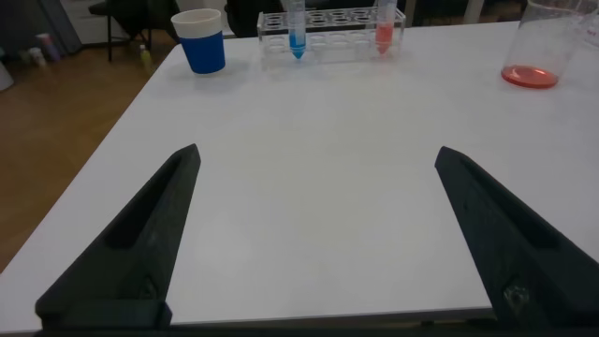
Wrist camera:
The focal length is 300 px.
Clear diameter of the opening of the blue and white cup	3 inches
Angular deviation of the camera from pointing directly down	47 degrees
